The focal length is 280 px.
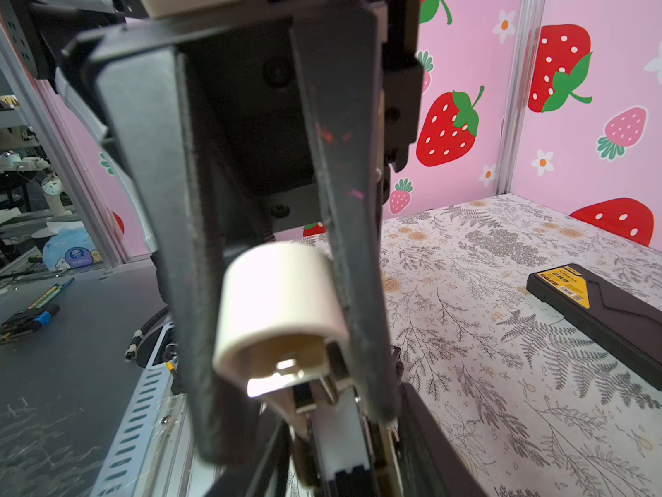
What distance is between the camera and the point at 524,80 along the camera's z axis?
2.203 feet

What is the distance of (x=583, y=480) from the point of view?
0.224 m

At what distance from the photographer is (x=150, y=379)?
1.217 ft

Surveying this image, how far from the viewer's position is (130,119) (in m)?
0.058

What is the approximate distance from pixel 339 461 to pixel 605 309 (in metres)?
0.435

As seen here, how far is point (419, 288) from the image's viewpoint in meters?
0.461

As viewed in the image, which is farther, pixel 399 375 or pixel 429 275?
pixel 429 275

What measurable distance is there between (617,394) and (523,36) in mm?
737

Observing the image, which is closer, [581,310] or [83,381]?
[581,310]

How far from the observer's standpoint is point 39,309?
1.651 feet

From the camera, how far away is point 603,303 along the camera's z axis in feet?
1.134

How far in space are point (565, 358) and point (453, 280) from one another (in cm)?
17.9

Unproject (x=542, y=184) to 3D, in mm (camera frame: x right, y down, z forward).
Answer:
(554, -155, 692)

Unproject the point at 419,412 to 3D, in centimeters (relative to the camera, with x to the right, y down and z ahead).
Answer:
(2.5, 4.2, 7.7)

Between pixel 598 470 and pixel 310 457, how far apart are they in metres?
0.299

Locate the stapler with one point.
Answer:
(274, 296)

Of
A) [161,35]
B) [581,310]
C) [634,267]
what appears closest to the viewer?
[161,35]

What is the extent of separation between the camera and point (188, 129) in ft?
0.187
